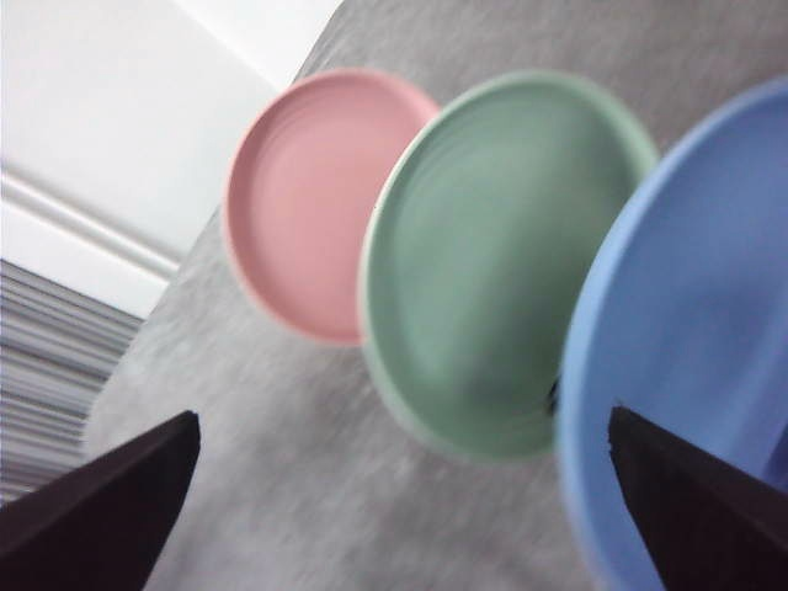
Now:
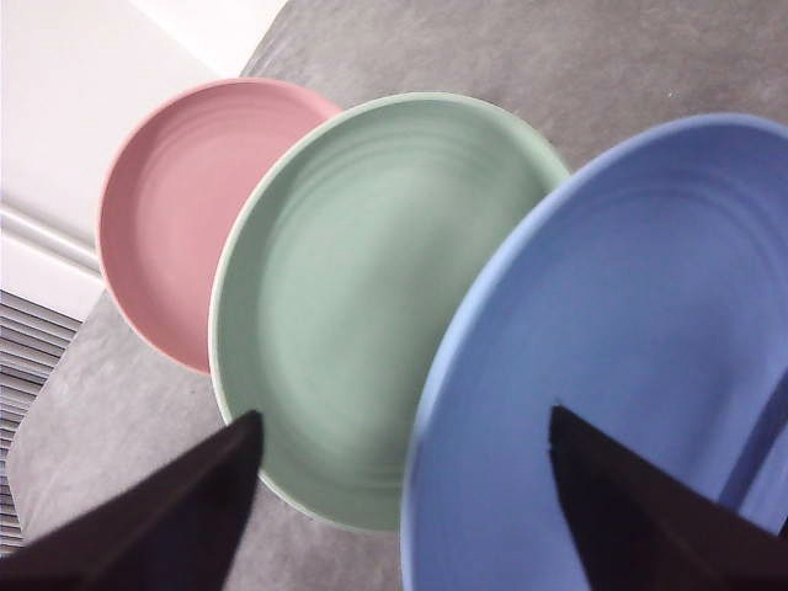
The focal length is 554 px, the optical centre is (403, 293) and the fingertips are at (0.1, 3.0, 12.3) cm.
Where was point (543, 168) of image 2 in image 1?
[630, 143]
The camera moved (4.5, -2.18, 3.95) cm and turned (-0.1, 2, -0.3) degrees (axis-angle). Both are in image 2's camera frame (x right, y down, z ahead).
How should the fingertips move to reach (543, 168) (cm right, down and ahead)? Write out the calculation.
Match in image 1: (630, 143)
Lens distortion: small
With the camera's turn undone = (630, 143) rotated by (0.1, -2, 0.3) degrees = (609, 145)
Parallax in x = 609 - 543 = 66 px
Pixels from centre = 609 - 403 = 206 px
Depth = (focal length * move right - pixels from centre * move ahead) / parallax = (554 * 4.5 - 206 * 3.95) / 66 = (2493 - 813.7) / 66 = 1679.3 / 66 = 25.4 cm
Right of the camera = (x - centre x) * depth / focal length = (543 - 403) * 25.4 / 554 = 6.4 cm
Down from the camera = (y - centre y) * depth / focal length = (168 - 293) * 25.4 / 554 = -5.7 cm
Offset = (right, down, depth) - fingertips = (6.4, -5.7, 25.4) - (0.1, 3.0, 12.3) = (6.3, -8.7, 13.1) cm
Would the fingertips close on that exact spot? no
